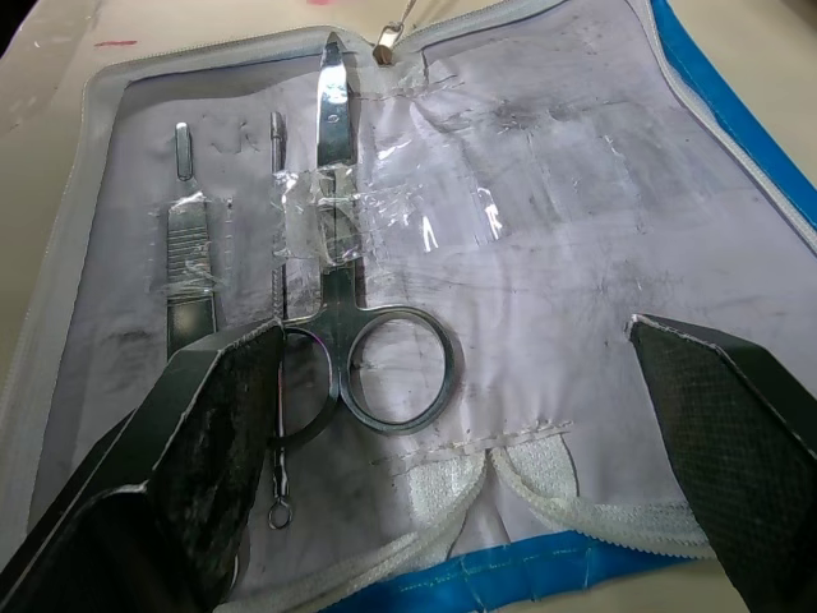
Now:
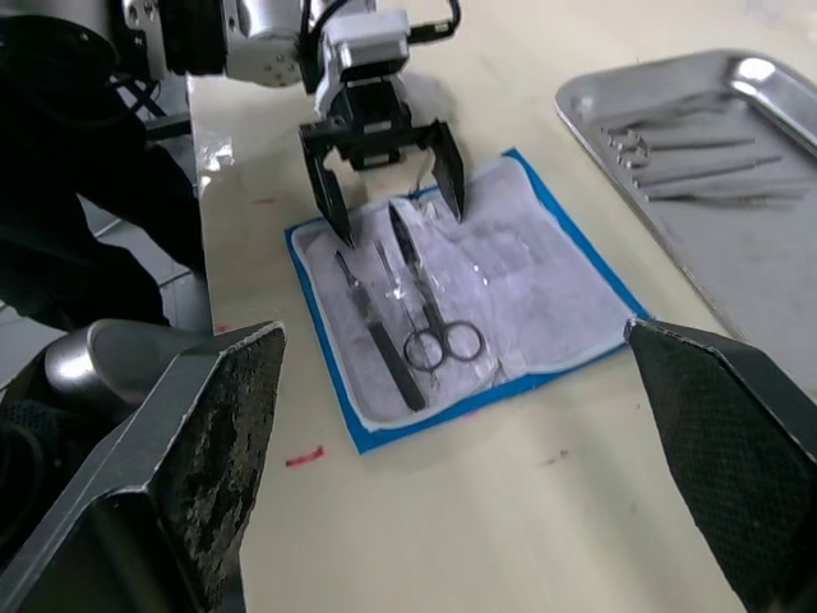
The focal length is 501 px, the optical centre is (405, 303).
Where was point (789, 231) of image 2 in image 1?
out of view
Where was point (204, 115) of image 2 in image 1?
out of view
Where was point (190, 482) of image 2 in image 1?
on the gripper
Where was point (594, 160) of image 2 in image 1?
out of view
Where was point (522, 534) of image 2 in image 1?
out of view
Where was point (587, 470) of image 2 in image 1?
out of view
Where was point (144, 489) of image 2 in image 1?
on the gripper
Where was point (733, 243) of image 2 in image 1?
out of view
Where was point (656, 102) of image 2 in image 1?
out of view
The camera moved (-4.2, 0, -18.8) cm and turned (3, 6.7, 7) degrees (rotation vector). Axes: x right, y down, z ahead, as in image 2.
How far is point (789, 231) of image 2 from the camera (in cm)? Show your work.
Match in image 1: out of view, so can't triangulate
Estimated depth ~ 33.3 cm
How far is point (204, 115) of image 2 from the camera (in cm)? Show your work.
Match in image 1: out of view, so can't triangulate
Estimated depth ~ 43.6 cm
